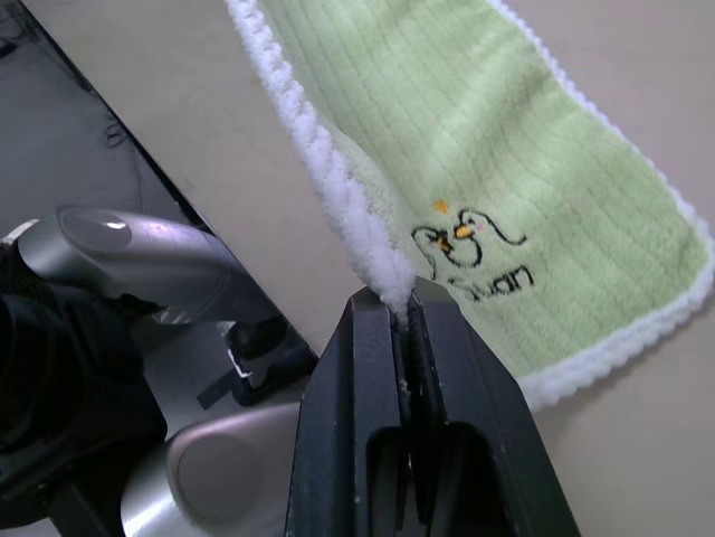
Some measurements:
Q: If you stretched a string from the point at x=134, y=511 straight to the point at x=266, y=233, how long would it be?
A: about 20.5 cm
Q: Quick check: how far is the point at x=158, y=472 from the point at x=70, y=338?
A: about 10.7 cm
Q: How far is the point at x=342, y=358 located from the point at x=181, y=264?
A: about 41.5 cm
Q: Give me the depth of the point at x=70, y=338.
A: about 29.3 cm
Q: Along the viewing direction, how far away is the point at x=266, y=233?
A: about 22.9 cm
